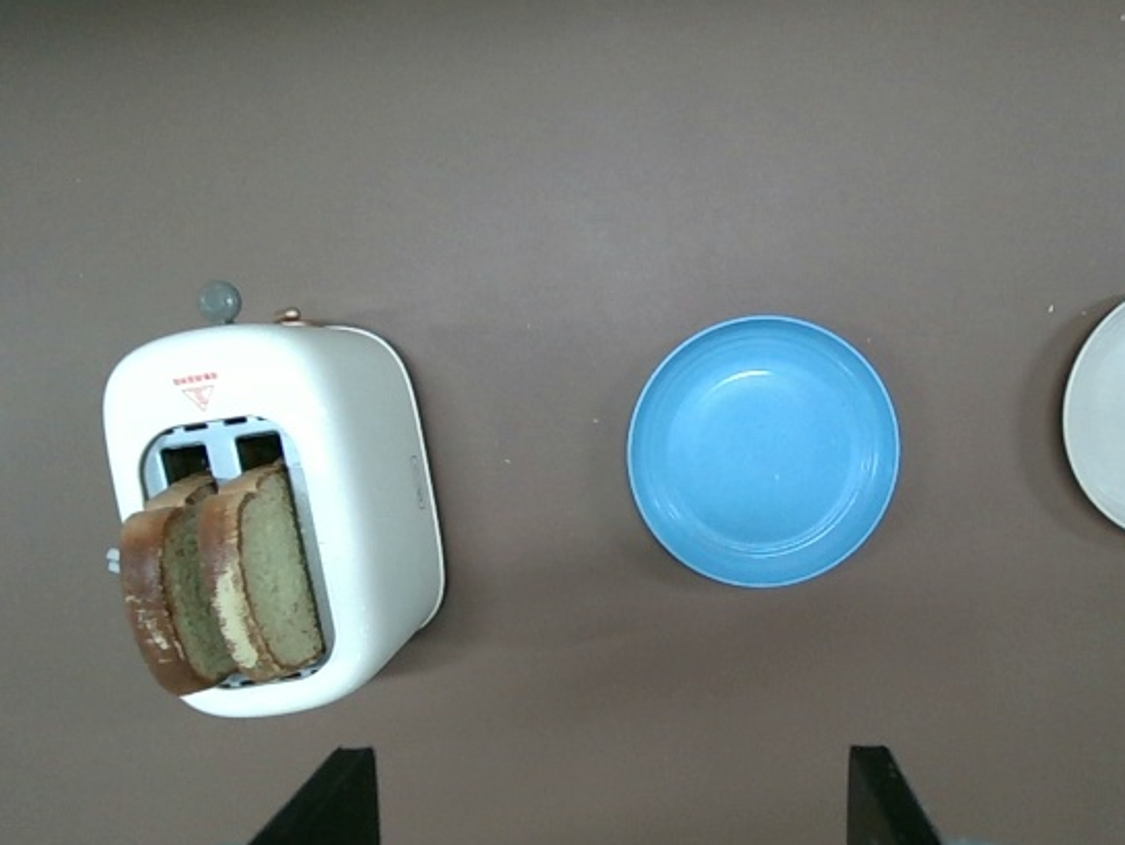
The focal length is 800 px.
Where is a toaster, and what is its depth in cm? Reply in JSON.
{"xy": [235, 396], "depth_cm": 43.2}
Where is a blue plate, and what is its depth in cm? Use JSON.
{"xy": [763, 442], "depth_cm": 59.8}
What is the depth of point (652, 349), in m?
0.59
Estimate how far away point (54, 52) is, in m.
0.56
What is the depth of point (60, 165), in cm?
56.8
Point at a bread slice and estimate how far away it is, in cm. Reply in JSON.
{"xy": [254, 565], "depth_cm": 39.4}
